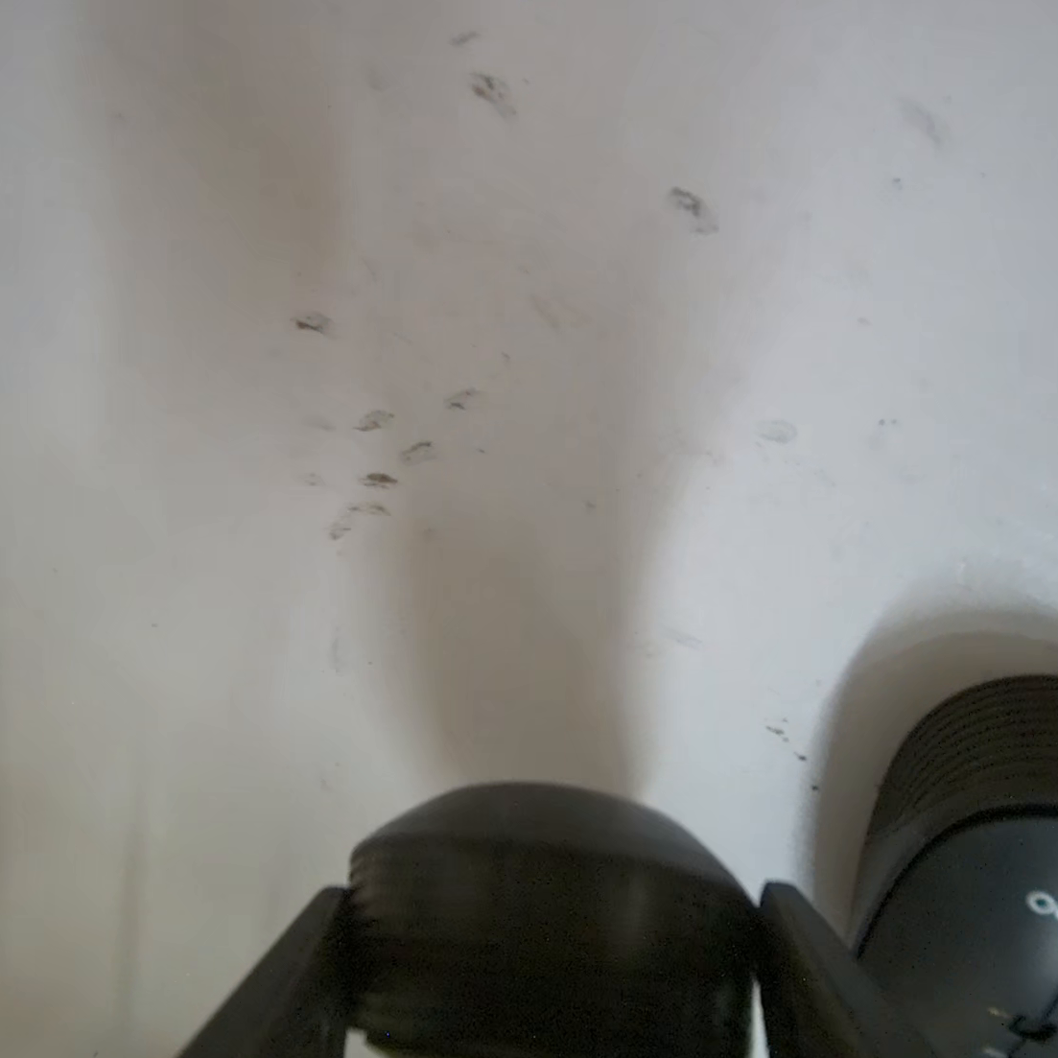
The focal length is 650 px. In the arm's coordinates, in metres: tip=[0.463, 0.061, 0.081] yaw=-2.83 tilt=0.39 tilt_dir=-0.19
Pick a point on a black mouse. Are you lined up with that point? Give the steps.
Black mouse: pixel (540, 851)
Going straight down, the gripper lands at: (548, 929)
Gap right in the picture: about 0.003 m
Gap up in the picture: about 0.022 m
Picture right, in the arm's axes = (cos(yaw), sin(yaw)) = (cos(-2.83), sin(-2.83)) = (-0.952, -0.307)
Picture up, in the arm's axes = (-sin(yaw), cos(yaw)) = (0.307, -0.952)
Move = gap right * picture right + gap up * picture up = 0.003 * (-0.952, -0.307) + 0.022 * (0.307, -0.952) = (0.004, -0.022) m
New position = tip + move = (0.463, 0.061) + (0.004, -0.022) = (0.467, 0.039) m
Length of the move = sqrt(0.004^2 + (-0.022)^2) = 0.022 m
Lined up (within 0.02 m)? 0.022 >= 0.02, so no
